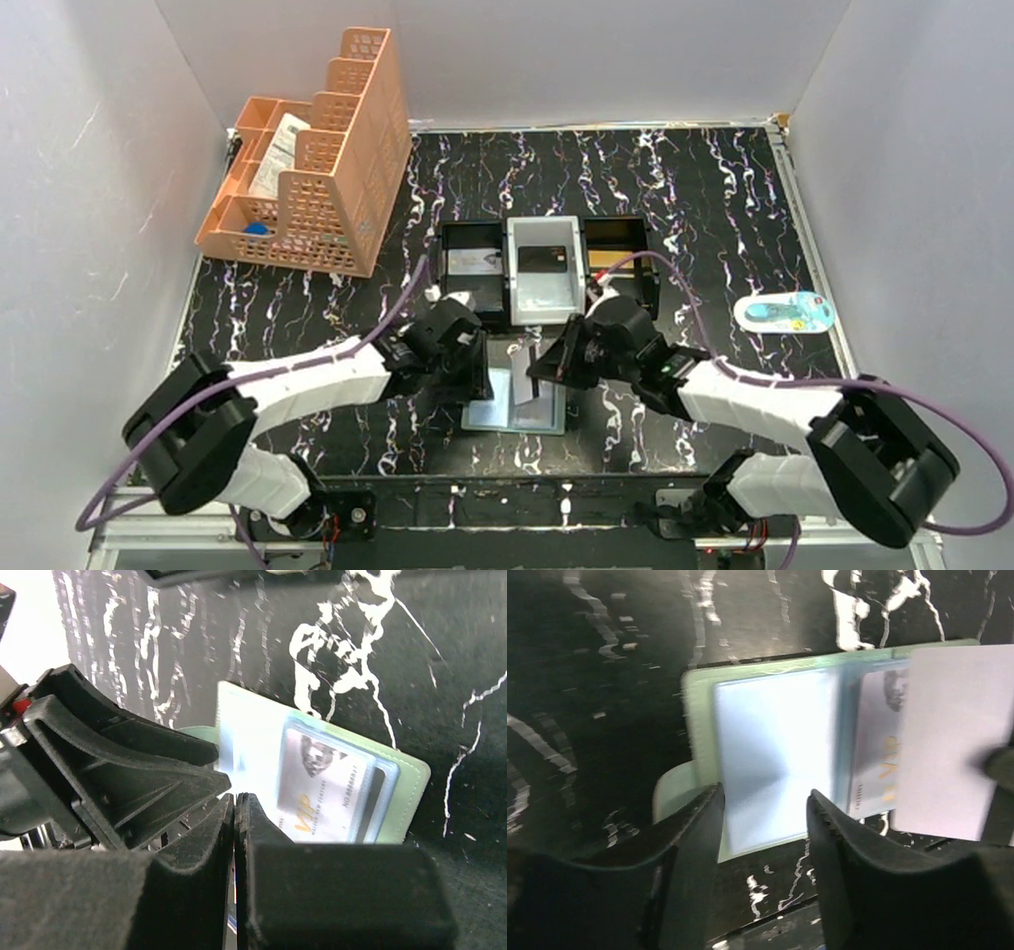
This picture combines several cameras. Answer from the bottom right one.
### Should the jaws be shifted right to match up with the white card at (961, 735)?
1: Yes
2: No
1

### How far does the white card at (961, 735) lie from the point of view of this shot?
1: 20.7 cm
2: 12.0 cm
2

